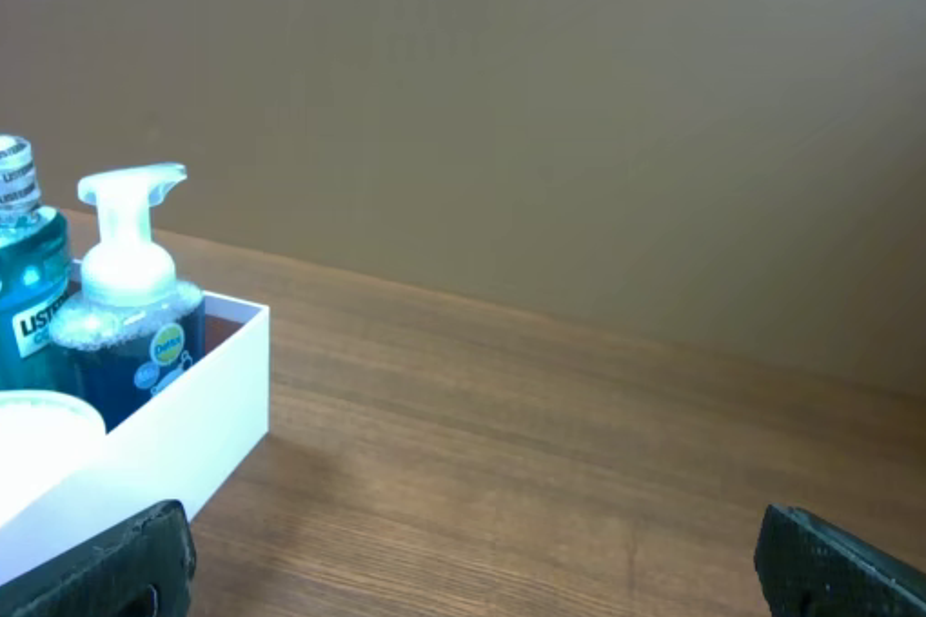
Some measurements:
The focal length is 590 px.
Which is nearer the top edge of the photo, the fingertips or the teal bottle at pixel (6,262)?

The teal bottle at pixel (6,262).

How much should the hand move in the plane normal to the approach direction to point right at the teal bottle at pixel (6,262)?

Left by 231 mm and down by 21 mm.

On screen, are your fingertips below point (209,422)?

Yes.

